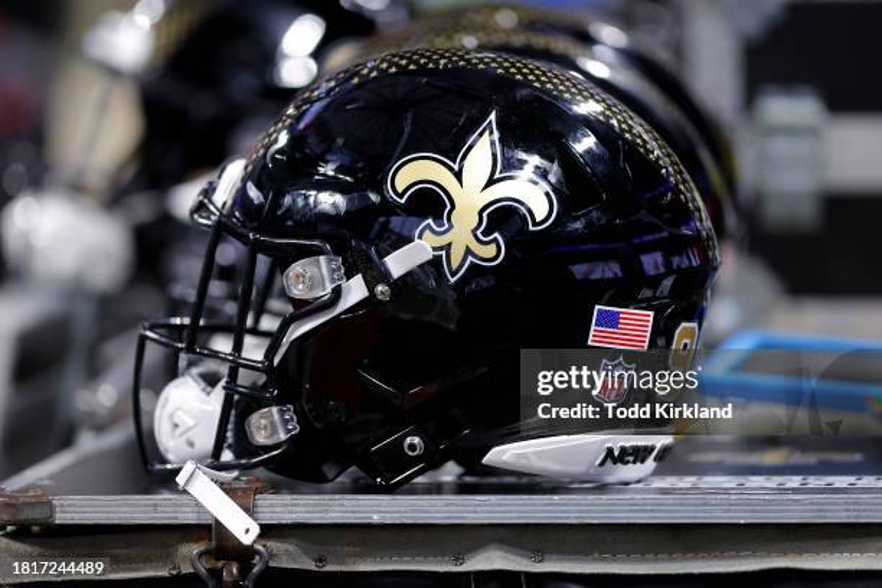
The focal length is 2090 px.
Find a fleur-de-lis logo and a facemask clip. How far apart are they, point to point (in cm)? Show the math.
Fleur-de-lis logo: pixel (471, 199), depth ≈ 120.8 cm
Facemask clip: pixel (313, 277), depth ≈ 121.1 cm
Gap across the image ≈ 10.2 cm
Depth gap = 121.1 - 120.8 = 0.3 cm
Total distance = √(gap across the image² + depth gap²) = √(10.2² + 0.3²) = 10.2 cm
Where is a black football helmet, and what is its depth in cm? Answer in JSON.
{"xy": [424, 274], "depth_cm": 121.3}
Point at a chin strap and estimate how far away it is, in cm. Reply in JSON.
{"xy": [359, 290], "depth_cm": 120.7}
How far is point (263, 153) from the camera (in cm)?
126.5
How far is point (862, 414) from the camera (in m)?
1.363
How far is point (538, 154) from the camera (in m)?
1.221
